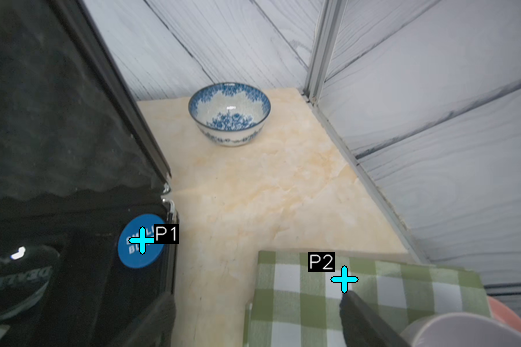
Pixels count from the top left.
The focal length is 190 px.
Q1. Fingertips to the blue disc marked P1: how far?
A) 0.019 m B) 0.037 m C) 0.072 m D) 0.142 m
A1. D

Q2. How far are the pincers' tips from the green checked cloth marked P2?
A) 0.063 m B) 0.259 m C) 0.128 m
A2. C

